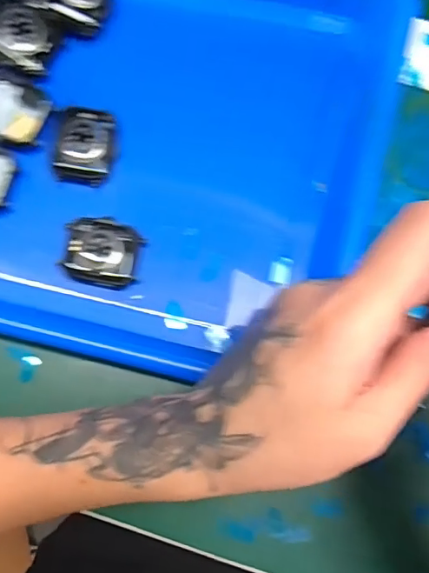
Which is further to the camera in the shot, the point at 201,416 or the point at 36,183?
the point at 36,183

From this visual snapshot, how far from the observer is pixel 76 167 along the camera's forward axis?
29.1 centimetres

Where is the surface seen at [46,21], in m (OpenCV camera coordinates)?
(-0.100, -0.152, 0.302)

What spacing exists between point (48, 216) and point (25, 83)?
0.08m

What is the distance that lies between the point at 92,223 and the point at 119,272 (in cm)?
3.3

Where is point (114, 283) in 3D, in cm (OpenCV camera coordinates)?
(-5.9, -0.1, 28.4)

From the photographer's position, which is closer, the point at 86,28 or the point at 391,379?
the point at 391,379

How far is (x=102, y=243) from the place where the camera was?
28.0 cm

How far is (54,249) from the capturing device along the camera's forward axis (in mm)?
286

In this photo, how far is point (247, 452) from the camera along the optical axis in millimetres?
187

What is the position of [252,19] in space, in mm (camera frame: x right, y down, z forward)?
(18, -154, 328)

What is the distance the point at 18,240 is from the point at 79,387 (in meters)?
0.10

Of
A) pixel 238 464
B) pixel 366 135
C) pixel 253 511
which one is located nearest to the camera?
pixel 238 464

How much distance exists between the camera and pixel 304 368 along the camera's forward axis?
0.590ft

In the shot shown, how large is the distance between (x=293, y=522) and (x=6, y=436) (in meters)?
0.17

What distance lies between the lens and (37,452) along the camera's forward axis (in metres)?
0.20

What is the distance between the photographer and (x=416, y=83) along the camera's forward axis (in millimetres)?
340

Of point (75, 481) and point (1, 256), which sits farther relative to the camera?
point (1, 256)

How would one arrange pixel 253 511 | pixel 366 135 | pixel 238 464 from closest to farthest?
pixel 238 464 → pixel 253 511 → pixel 366 135

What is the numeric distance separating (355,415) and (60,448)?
4.79 inches

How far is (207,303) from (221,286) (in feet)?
0.04

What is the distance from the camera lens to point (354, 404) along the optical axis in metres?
0.19

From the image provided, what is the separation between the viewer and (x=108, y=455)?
0.632ft
